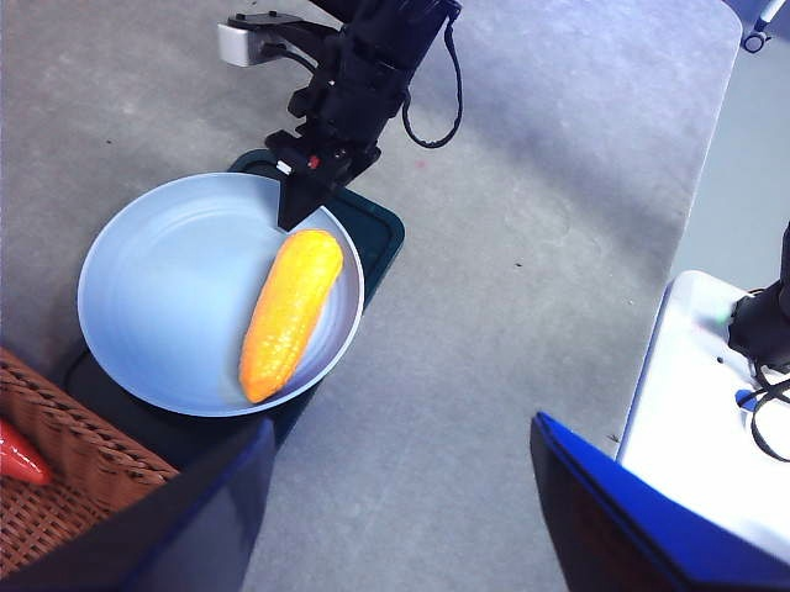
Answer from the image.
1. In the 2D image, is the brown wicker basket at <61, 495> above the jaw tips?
No.
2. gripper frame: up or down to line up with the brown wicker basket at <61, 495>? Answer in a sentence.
In the gripper frame, pointing straight at the brown wicker basket at <61, 495> requires the gripper to move down.
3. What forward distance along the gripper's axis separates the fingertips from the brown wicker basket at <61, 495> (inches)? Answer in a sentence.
Projected onto the approach axis, the distance from the fingertips to the brown wicker basket at <61, 495> comes to 7.3 inches.
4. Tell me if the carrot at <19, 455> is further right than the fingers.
no
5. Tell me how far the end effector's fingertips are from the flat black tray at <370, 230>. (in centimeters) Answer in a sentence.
Measured from the fingertips, the flat black tray at <370, 230> is 38.1 centimeters away.
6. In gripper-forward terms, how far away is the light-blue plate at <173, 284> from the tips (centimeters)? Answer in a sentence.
The forward offset of the light-blue plate at <173, 284> from the gripper's fingertips along the approach axis is 31.2 centimeters.
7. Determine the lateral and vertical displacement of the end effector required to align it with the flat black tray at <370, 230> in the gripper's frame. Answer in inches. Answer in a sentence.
To center the flat black tray at <370, 230> on the tool axis, the gripper moves 1.2 inches left and 1.8 inches down.
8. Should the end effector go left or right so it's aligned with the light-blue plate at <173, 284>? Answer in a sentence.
Horizontally, the light-blue plate at <173, 284> is offset from the gripper to the left.
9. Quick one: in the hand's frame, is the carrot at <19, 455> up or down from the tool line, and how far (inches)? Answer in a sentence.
The up/down offset of the carrot at <19, 455> from the tool axis, in the tool frame, is 5.5 inches down.
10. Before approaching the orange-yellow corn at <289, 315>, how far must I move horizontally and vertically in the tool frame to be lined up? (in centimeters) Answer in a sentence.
Aligning the claw with the orange-yellow corn at <289, 315> in gripper coordinates takes 8.6 centimeters left and 8.8 centimeters down.
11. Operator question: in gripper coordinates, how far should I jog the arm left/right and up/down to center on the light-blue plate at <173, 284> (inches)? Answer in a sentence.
To line the gripper up with the light-blue plate at <173, 284> in its own frame, it should move 7.2 inches left and 2.9 inches down.
